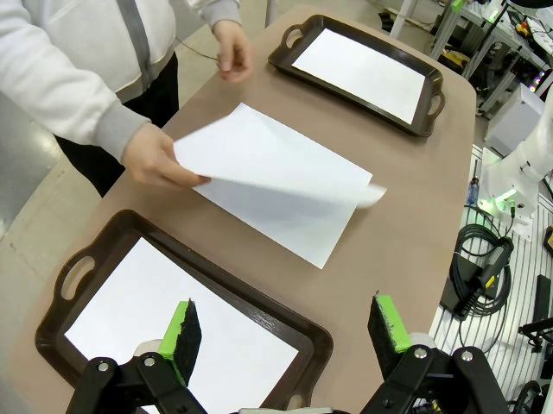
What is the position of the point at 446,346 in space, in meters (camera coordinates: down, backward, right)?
(0.311, -0.579, 0.386)

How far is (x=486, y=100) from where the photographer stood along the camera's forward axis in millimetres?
1875

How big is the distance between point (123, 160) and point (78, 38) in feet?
0.814

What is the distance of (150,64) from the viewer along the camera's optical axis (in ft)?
1.795

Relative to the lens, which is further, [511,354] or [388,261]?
[511,354]

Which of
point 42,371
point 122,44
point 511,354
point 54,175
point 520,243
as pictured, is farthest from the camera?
point 54,175

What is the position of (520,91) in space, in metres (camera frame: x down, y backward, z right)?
(-0.776, -1.499, 1.635)

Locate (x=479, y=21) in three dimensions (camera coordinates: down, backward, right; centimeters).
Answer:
(-119.7, -142.1, 131.6)

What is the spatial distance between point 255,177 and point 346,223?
17.4cm

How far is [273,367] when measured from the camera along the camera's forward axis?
406mm

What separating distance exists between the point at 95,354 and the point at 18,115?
214.2 cm

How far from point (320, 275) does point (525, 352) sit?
687 millimetres

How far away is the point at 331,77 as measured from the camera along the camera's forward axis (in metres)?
0.657

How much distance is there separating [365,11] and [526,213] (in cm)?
250.8

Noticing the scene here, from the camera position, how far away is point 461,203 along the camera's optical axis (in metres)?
0.564

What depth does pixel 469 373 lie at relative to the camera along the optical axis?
0.077 m

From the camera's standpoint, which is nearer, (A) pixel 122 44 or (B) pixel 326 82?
(A) pixel 122 44

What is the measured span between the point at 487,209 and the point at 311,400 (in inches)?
27.64

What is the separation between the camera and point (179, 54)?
1.938 metres

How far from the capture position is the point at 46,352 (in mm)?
355

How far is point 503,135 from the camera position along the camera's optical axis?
5.726 feet

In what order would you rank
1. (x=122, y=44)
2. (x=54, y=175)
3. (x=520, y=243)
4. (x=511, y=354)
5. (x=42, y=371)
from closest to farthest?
(x=42, y=371) < (x=122, y=44) < (x=511, y=354) < (x=520, y=243) < (x=54, y=175)
